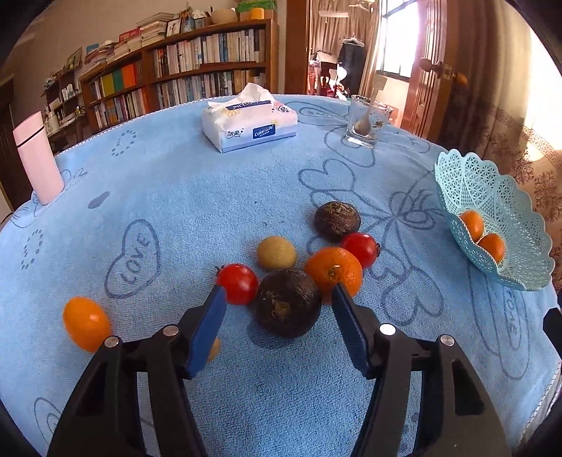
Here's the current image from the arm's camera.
<question>Give me the range from the camera to the counter near x=211, y=197. No need to be exact.</question>
<answer>The camera is 21 centimetres from the counter near x=211, y=197.</answer>
<question>Give me the range from the camera to the surface at x=315, y=335. No need to be exact.</question>
<answer>The camera is 12 centimetres from the surface at x=315, y=335.</answer>
<question>Give me the range from the camera to the surface at x=241, y=135. No need to be exact.</question>
<answer>The camera is 26 centimetres from the surface at x=241, y=135.</answer>
